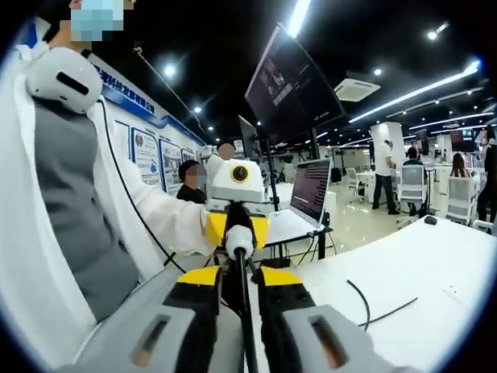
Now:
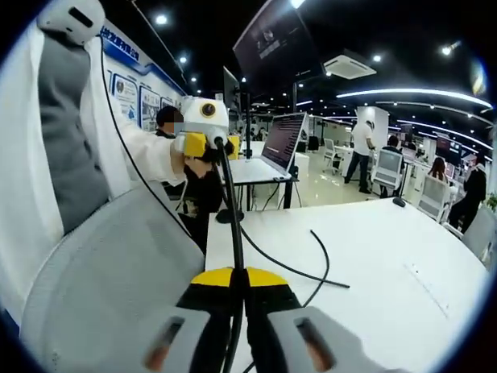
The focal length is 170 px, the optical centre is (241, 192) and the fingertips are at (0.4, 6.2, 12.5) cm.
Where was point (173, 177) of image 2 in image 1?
[204, 247]
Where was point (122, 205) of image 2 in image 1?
[153, 289]
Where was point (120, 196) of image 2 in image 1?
[150, 279]
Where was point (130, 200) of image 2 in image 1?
[161, 282]
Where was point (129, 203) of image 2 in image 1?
[160, 285]
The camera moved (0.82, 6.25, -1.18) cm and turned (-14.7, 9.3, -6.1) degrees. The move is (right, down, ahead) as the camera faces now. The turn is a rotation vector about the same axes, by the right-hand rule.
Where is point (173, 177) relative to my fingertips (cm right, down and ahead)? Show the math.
In image 1: (204, 247)
Lens distortion: too large to triangulate
Depth by eye: about 31.9 cm
Right of the camera: about -13.7 cm
Down from the camera: about -2.9 cm
Offset = (right, down, depth) - fingertips = (-13.7, -2.9, 31.9) - (0.4, 6.2, 12.5) = (-14.1, -9.1, 19.4) cm
If I closed now, would that point be between the fingertips? no
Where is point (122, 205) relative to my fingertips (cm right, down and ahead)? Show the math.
In image 1: (153, 289)
Lens distortion: too large to triangulate
Depth by eye: about 23.2 cm
Right of the camera: about -20.1 cm
Down from the camera: about 2.3 cm
Offset = (right, down, depth) - fingertips = (-20.1, 2.3, 23.2) - (0.4, 6.2, 12.5) = (-20.5, -3.9, 10.7) cm
If I closed now, would that point be between the fingertips? no
